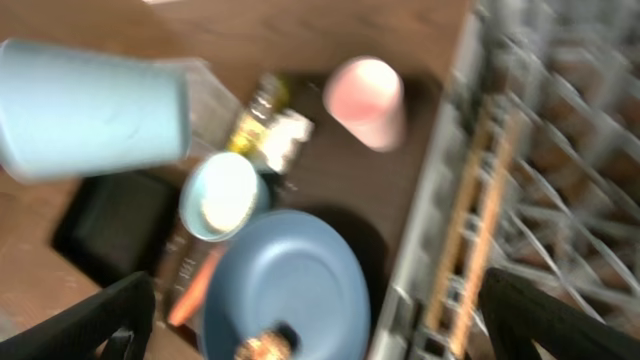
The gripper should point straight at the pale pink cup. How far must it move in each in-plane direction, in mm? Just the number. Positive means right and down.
50, -10
